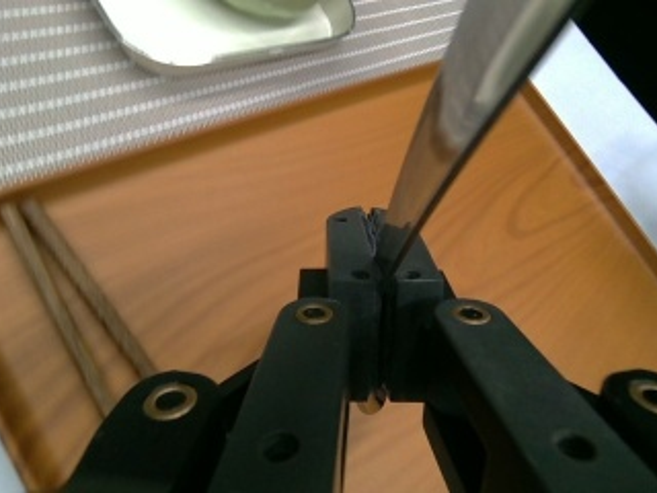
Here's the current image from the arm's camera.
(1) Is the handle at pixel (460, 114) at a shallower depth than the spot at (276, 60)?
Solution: yes
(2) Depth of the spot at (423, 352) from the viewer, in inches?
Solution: 3.3 inches
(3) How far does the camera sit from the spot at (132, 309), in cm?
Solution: 17.4 centimetres
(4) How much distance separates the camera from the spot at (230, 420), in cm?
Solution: 6.5 centimetres
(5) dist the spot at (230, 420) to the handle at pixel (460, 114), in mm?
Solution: 54 millimetres
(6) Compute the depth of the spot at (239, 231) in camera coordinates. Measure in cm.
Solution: 20.4 centimetres
